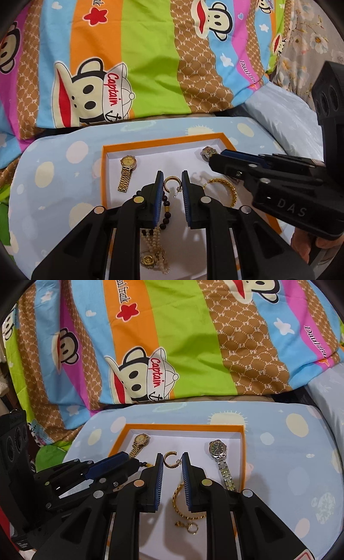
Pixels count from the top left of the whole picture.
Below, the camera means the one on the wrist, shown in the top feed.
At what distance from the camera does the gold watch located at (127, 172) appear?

17.1 cm

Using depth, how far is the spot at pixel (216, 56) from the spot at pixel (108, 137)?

40.0 cm

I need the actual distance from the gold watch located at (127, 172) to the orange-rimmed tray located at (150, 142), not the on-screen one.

5.6 cm

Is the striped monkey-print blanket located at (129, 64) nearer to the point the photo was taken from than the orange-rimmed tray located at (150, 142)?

no

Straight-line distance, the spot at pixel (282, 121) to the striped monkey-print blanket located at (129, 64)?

47.4 cm

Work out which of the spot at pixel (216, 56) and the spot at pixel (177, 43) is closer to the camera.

the spot at pixel (177, 43)

